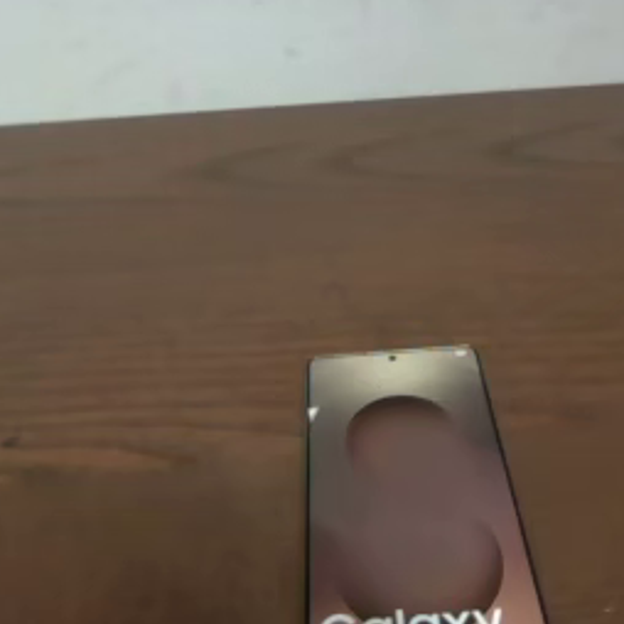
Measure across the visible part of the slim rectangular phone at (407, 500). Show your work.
True size ≈ 7.4 cm
Opposite edges: (309, 502), (515, 499)
Size in the image = √((515 - 309)² + (502 - 499)²) = 206 px
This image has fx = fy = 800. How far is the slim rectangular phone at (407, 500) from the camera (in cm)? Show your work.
Depth = focal length × true size / size in the image = 800 × 7.4 / 206 = 28.7 cm
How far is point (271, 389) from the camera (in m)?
0.352
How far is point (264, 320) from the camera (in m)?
0.393
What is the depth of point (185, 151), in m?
0.557
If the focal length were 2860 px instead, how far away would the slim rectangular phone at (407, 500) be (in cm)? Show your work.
Depth = focal length × true size / size in the image = 2860 × 7.4 / 206 = 102.7 cm
